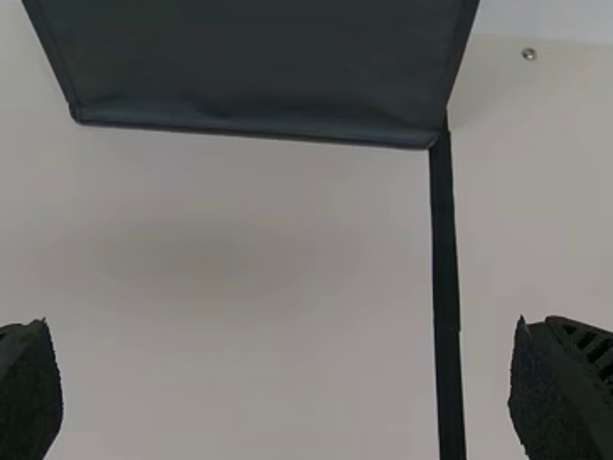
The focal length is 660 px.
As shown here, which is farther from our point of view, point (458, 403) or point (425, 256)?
point (425, 256)

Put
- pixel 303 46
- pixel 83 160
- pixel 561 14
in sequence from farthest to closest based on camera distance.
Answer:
pixel 561 14 > pixel 83 160 > pixel 303 46

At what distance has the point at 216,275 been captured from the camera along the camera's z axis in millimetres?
477

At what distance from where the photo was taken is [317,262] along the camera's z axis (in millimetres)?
485

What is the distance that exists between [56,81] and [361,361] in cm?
34.3

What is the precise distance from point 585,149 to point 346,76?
214mm

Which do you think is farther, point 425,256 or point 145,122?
point 145,122

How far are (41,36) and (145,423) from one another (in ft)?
0.898

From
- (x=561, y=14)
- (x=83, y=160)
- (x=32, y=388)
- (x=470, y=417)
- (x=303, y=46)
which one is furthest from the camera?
(x=561, y=14)

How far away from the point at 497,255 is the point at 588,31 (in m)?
0.250

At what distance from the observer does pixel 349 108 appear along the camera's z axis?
20.47 inches

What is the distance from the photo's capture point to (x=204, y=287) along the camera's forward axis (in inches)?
18.58

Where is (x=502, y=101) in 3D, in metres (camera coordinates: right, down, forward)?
(0.167, -0.108, 0.569)

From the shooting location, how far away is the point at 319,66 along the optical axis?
48.5cm

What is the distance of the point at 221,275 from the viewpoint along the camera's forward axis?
477 millimetres

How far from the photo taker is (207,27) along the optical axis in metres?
0.463

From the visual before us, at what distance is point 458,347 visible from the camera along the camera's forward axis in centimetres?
45.3

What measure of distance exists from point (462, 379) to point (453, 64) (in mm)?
219

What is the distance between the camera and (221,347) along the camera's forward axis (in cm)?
44.9

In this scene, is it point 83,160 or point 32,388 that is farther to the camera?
point 83,160

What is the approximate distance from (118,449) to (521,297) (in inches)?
11.66

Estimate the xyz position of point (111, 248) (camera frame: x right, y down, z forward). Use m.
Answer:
(-0.141, 0.014, 0.486)

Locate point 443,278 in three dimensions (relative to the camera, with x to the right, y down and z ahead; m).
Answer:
(0.100, 0.036, 0.480)
